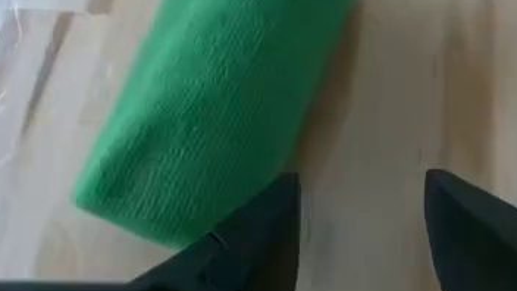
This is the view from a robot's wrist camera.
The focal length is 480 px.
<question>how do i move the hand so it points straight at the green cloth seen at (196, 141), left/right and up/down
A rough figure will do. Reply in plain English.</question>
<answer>Adjust 39 millimetres left and 8 millimetres up.</answer>
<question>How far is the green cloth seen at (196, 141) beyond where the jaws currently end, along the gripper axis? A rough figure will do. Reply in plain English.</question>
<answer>12 millimetres from the fingertips.</answer>
